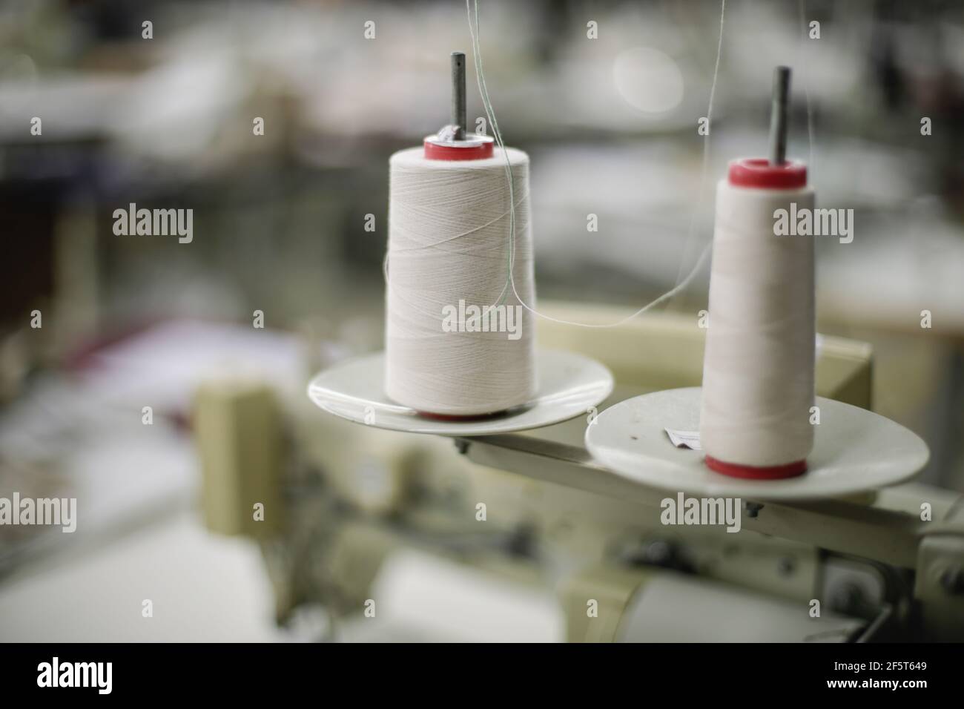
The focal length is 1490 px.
Give the 3D distance separating the point at (x=415, y=308) and the metal spindle pin near (x=779, y=115).
A: 23.3 centimeters
B: 16.0 centimeters
Answer: A
The metal spindle pin near (x=779, y=115) is how far from the camera?
A: 67.7 centimeters
B: 276.9 centimeters
C: 560.0 centimeters
D: 136.9 centimeters
Answer: A
What's the distance from my viewpoint to the large white thread spool near (x=761, y=327)?
A: 70.1 centimeters
B: 135.4 centimeters
Answer: A
What's the straight distance from the white circular spool holder disc near (x=826, y=474) over to the large white thread spool near (x=761, y=327)?
A: 8.0 centimeters
B: 16.6 centimeters
C: 3.9 centimeters
Answer: A
From this vantage point, how far off is the point at (x=753, y=432)?
A: 110.9 centimeters
B: 71.2 centimeters
Answer: B
How far does the camera sit from the white circular spool holder disc near (x=826, y=474)?
A: 71.8 centimeters
B: 39.8 centimeters
Answer: A
How far into the scene is the point at (x=768, y=225), counting from the camera?
A: 31.2 centimeters
B: 68.5 centimeters
C: 331.4 centimeters
D: 150.7 centimeters
Answer: B
Let me know whether the point at (x=415, y=308) is farther from the camera than 110 centimeters.
A: Yes
B: No
Answer: B
